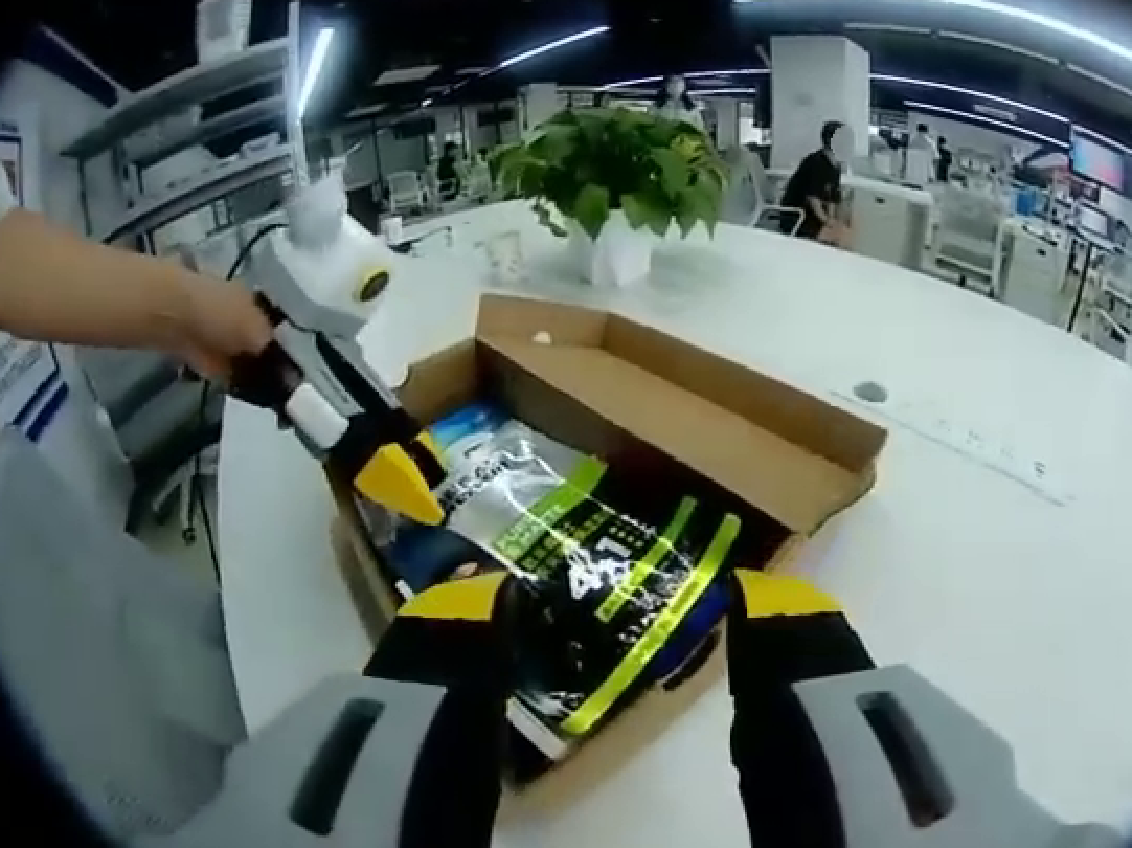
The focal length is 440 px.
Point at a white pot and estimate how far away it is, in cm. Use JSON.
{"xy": [616, 260], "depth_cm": 69.1}
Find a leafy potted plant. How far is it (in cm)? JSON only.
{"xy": [624, 172], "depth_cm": 57.5}
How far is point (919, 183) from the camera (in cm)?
380.0
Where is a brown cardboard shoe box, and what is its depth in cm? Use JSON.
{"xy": [783, 476], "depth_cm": 24.2}
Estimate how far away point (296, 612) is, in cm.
21.8
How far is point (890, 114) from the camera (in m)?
4.35
